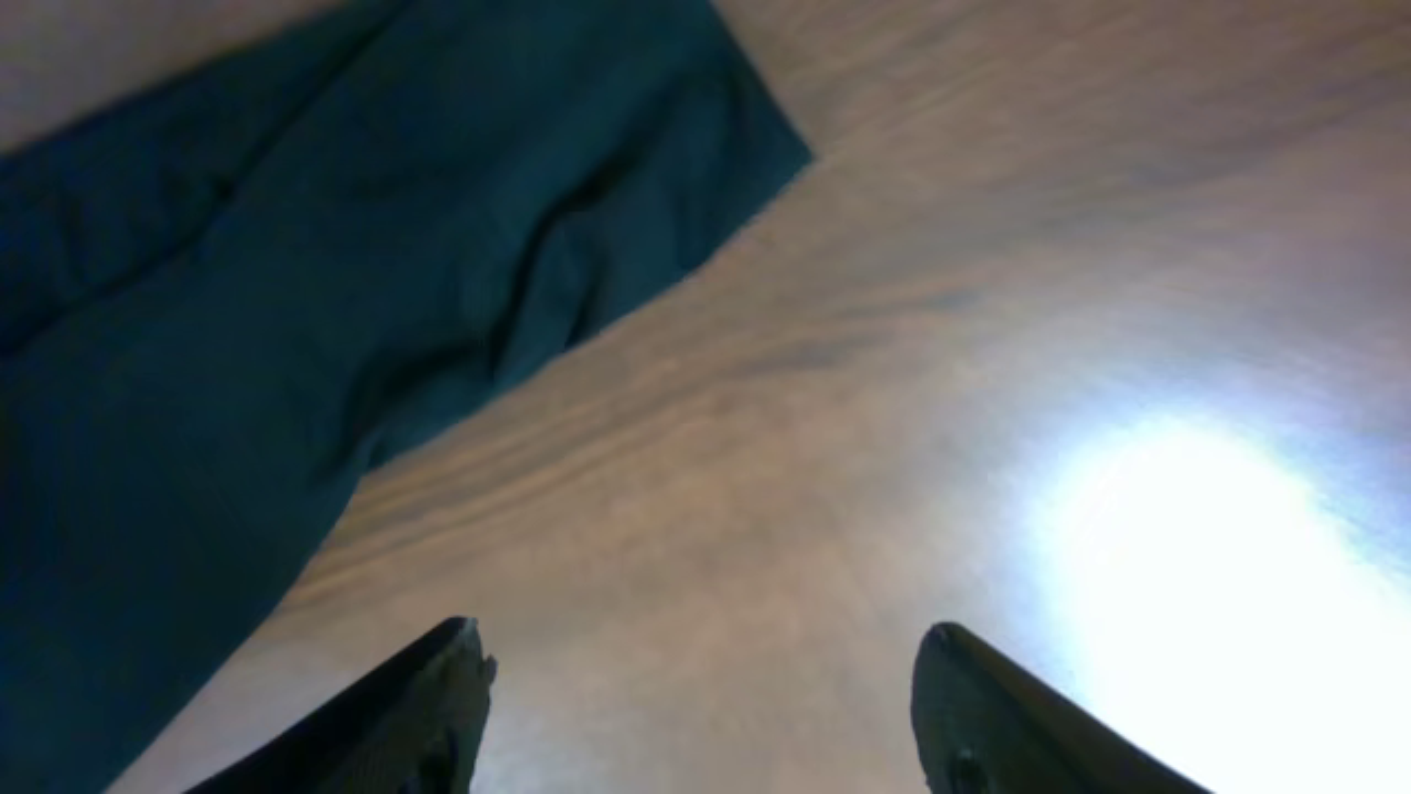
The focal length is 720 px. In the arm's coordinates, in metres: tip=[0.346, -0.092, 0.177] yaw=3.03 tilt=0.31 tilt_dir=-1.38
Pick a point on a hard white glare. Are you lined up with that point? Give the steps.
Hard white glare: pixel (1191, 554)
Spot straight below the gripper: (747, 421)
Gap right in the picture ≈ 0.167 m
Gap up in the picture ≈ -0.048 m
Picture right, in the arm's axes = (cos(yaw), sin(yaw)) = (cos(3.03), sin(3.03)) = (-0.994, 0.111)
Picture up, in the arm's axes = (-sin(yaw), cos(yaw)) = (-0.111, -0.994)
Move = gap right · picture right + gap up · picture up = 0.167 · (-0.994, 0.111) + (-0.048) · (-0.111, -0.994) = (-0.161, 0.066) m
New position = tip + move = (0.346, -0.092) + (-0.161, 0.066) = (0.185, -0.026) m
Length of the move = √((-0.161)² + 0.066²) = 0.174 m
Lined up (within 0.02 m)? 0.174 ≥ 0.02, so no
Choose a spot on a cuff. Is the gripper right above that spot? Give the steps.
Cuff: pixel (664, 133)
Spot straight below the gripper: (747, 421)
Gap right in the picture ≈ -0.031 m
Gap up in the picture ≈ 0.107 m
Picture right, in the arm's axes = (cos(yaw), sin(yaw)) = (cos(3.03), sin(3.03)) = (-0.994, 0.111)
Picture up, in the arm's axes = (-sin(yaw), cos(yaw)) = (-0.111, -0.994)
Move = gap right · picture right + gap up · picture up = -0.031 · (-0.994, 0.111) + 0.107 · (-0.111, -0.994) = (0.019, -0.110) m
New position = tip + move = (0.346, -0.092) + (0.019, -0.110) = (0.365, -0.202) m
Length of the move = √(0.019² + (-0.110)²) = 0.112 m
Lined up (within 0.02 m)? 0.112 ≥ 0.02, so no
